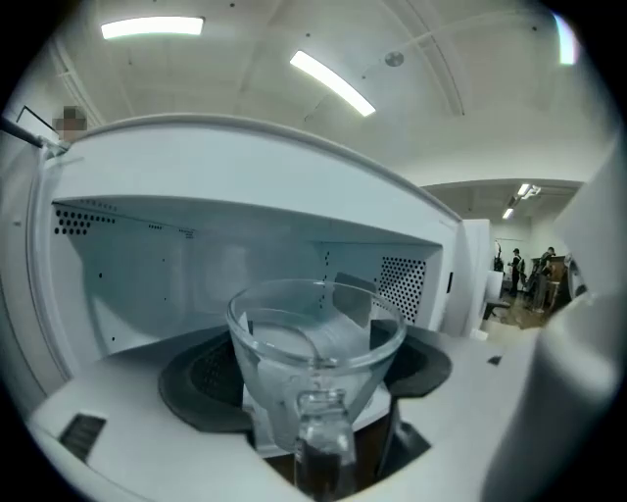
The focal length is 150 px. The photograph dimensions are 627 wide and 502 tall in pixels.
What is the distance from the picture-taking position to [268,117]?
2.632m

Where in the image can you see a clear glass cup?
(315, 344)

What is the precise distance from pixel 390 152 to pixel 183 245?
3.468 m

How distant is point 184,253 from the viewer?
0.225m

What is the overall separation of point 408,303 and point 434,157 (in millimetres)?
3047

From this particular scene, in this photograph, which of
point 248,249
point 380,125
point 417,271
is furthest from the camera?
point 380,125

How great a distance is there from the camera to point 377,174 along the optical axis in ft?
0.237

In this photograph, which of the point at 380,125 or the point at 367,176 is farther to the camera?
the point at 380,125

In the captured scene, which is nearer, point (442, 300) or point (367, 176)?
point (367, 176)

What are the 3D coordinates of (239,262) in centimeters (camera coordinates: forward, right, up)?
(29.0, -15.4, -2.4)

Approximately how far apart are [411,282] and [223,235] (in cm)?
32.1

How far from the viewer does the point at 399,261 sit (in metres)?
0.155

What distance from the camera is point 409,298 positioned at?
0.446 feet

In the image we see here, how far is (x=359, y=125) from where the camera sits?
9.114 ft

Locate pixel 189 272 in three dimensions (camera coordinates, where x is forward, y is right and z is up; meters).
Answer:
(0.239, -0.242, -0.041)

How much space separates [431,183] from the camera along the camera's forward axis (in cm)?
192.6

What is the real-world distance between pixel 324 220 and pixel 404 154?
3.304 m

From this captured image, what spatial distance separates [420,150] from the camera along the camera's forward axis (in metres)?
1.984
